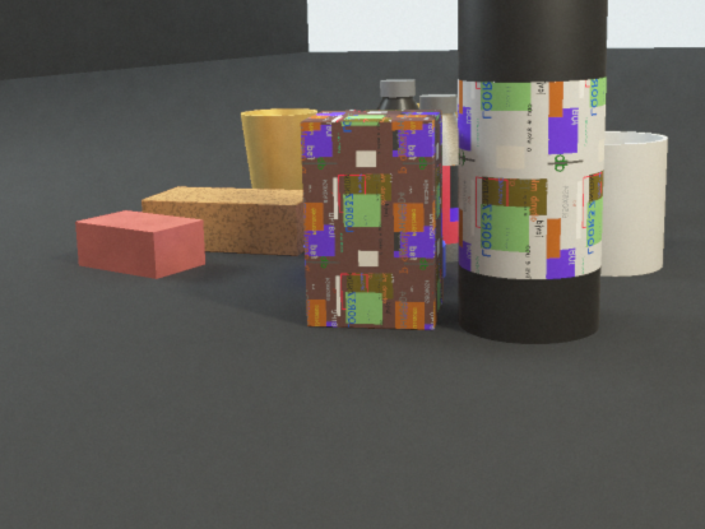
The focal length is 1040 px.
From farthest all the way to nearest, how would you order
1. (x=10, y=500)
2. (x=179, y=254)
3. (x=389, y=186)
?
(x=179, y=254)
(x=389, y=186)
(x=10, y=500)

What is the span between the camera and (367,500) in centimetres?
43.2

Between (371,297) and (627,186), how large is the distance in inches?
9.04

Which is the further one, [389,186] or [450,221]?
[450,221]

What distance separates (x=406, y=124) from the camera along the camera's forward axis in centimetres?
62.9

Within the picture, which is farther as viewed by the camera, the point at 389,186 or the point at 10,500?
the point at 389,186

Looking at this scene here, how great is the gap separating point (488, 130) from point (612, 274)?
22.3 cm

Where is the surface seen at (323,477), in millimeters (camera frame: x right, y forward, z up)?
(-13, 453, -92)

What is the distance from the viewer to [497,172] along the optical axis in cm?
61.0

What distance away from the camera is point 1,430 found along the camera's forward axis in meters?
0.51

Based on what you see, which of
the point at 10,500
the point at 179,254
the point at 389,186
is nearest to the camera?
the point at 10,500

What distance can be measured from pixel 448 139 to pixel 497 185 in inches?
8.29

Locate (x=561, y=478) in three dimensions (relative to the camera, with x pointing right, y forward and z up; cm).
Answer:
(8.9, 44.8, -9.1)

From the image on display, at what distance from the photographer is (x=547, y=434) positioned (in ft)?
1.62

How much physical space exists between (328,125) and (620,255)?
26.6cm

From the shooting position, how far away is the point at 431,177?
634 millimetres

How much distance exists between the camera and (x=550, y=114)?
59.5cm

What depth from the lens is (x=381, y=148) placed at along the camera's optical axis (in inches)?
25.01

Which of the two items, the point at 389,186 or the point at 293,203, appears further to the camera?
the point at 293,203

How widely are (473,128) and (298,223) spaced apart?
27.9 cm

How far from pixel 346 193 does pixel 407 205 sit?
39mm

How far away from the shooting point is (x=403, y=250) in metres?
0.65

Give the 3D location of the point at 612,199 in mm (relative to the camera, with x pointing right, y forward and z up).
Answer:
(190, 767, 48)
